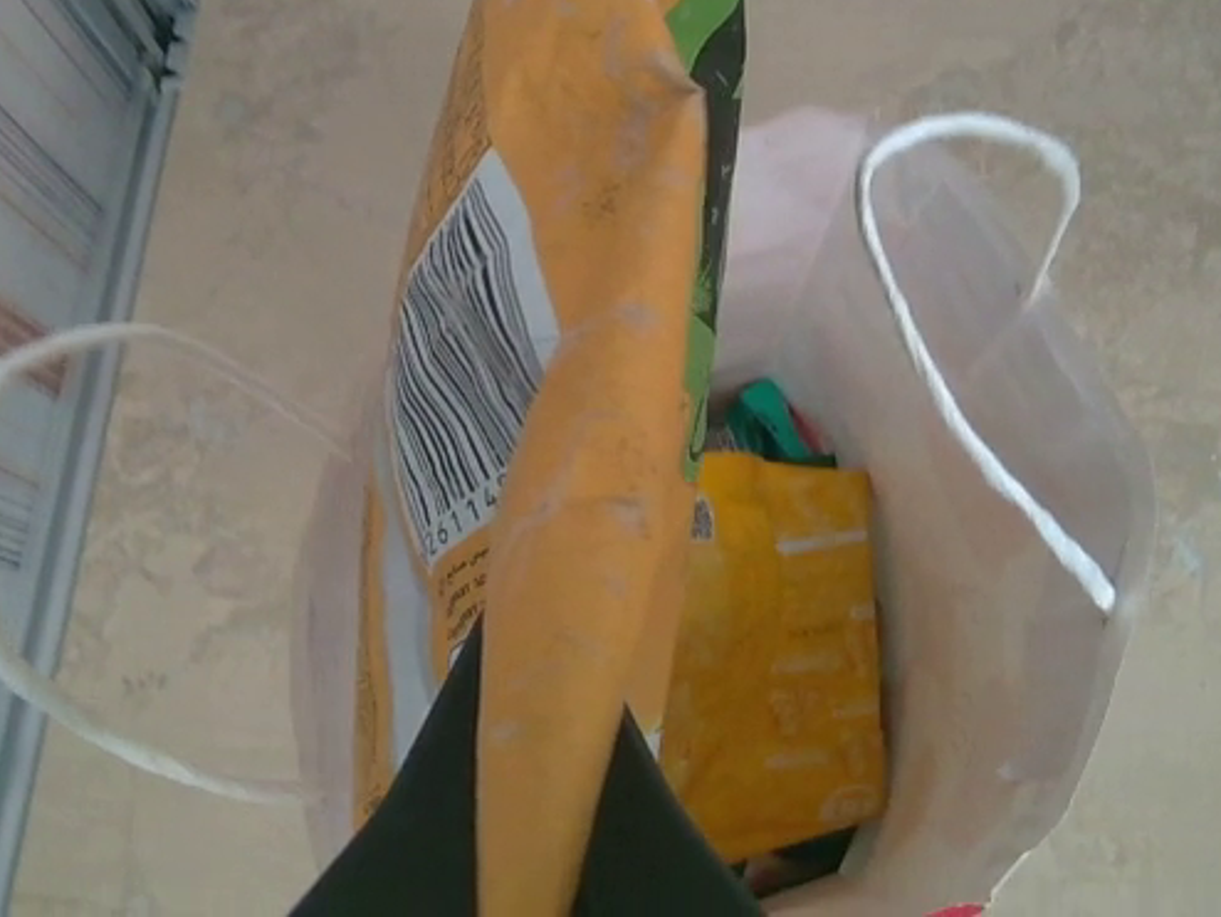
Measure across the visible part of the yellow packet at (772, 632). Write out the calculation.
Actual size: about 13.6 cm
Endpoints: (772, 463), (772, 849)
Size in pixels = 849 - 463 = 386 px
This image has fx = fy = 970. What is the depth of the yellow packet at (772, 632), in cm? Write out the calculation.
Depth = focal length * actual size / size in pixels = 970 * 13.6 / 386 = 34.2 cm
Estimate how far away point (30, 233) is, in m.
0.576
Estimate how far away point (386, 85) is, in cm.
60.9
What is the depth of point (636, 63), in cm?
9.6
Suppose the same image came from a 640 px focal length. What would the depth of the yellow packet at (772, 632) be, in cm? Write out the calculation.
Depth = focal length * actual size / size in pixels = 640 * 13.6 / 386 = 22.5 cm
